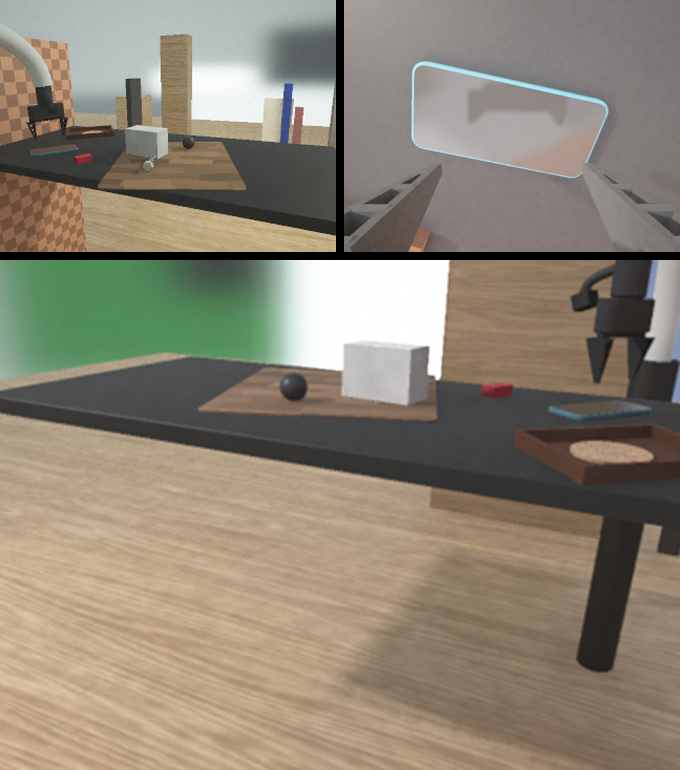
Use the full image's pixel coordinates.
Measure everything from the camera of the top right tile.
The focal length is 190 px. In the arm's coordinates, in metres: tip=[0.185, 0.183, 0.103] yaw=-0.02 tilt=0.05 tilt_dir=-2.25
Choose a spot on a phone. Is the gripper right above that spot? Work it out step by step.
Phone: at (503, 120)
Where the gripper would land: (513, 139)
Error right in the picture ≈ -0.007 m
Error up in the picture ≈ 0.015 m
Picture right, in the arm's axes = (cos(yaw), sin(yaw)) = (cos(-0.02), sin(-0.02)) = (1.000, -0.020)
Picture up, in the arm's axes = (-sin(yaw), cos(yaw)) = (0.020, 1.000)
Move = error right × picture right + error up × picture up = -0.007 × (1.000, -0.020) + 0.015 × (0.020, 1.000) = (-0.007, 0.015) m
New position = tip + move = (0.185, 0.183) + (-0.007, 0.015) = (0.178, 0.198) m
Distance to move = √((-0.007)² + 0.015²) = 0.017 m
Lined up (within 0.02 m)? 0.017 < 0.02, so yes
